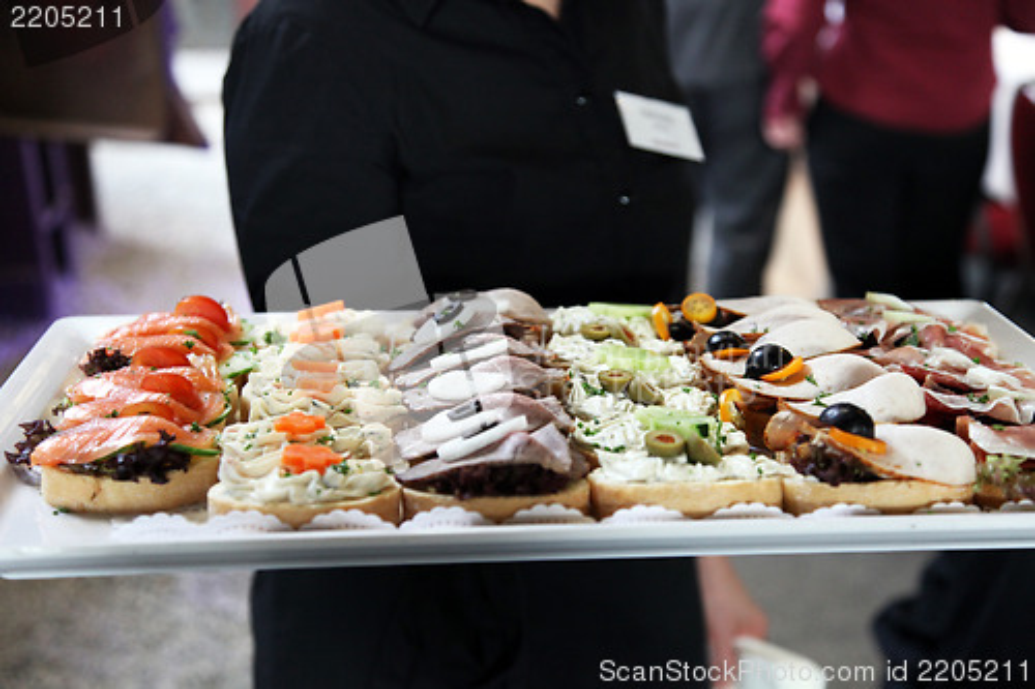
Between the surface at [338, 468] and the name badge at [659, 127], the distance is 493 millimetres.
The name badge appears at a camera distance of 1442 millimetres.
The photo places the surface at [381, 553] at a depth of 1039 millimetres.
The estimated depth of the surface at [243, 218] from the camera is 1290 millimetres.
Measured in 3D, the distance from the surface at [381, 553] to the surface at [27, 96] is 364 millimetres.
